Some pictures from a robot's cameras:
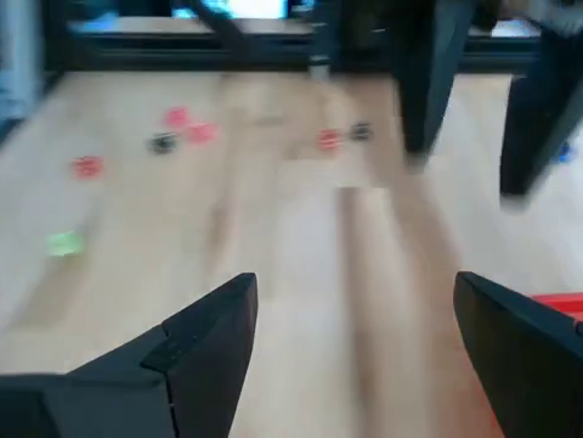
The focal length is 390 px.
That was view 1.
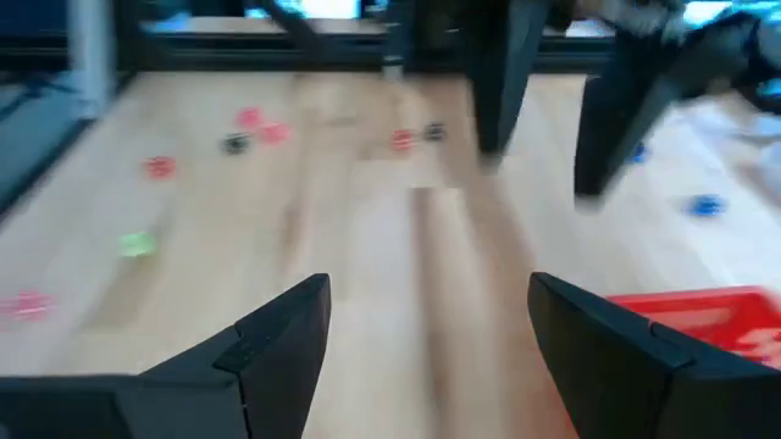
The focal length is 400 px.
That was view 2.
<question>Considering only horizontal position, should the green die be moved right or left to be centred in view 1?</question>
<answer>right</answer>
